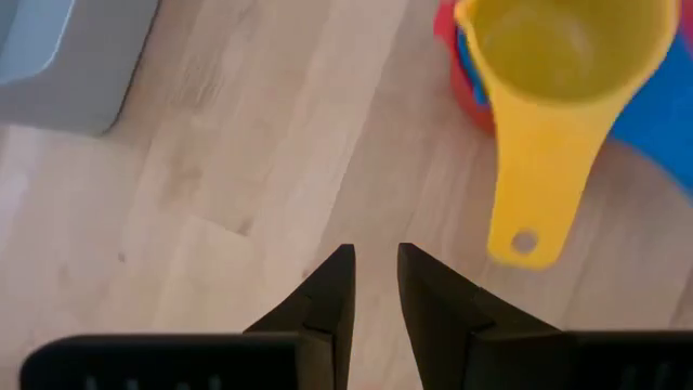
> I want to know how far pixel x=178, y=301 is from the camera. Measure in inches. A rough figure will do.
Approx. 9 in
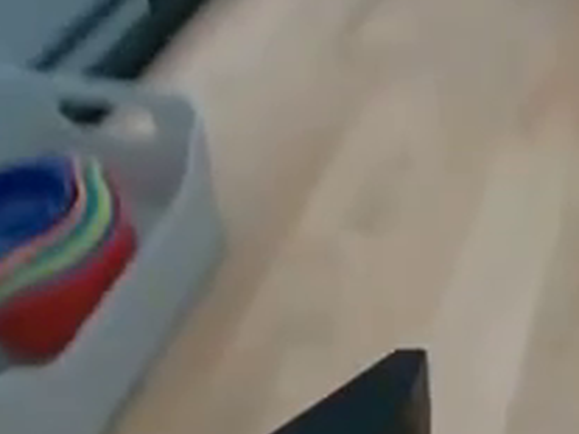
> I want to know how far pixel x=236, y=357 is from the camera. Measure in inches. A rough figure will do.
Approx. 18 in
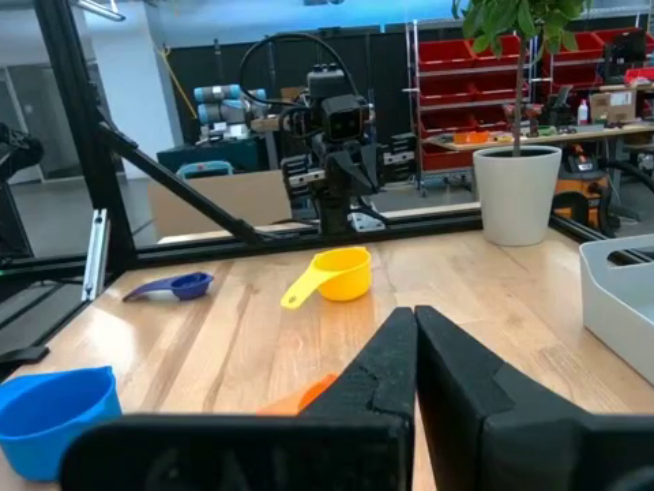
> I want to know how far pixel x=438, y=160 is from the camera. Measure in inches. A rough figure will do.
Approx. 139 in
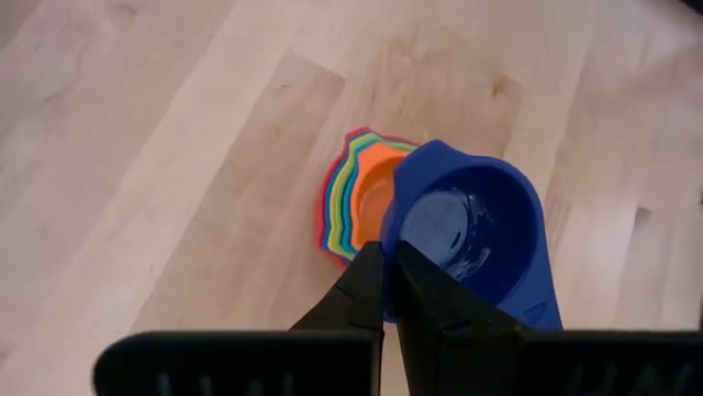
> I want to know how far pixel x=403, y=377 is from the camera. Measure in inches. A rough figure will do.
Approx. 9 in
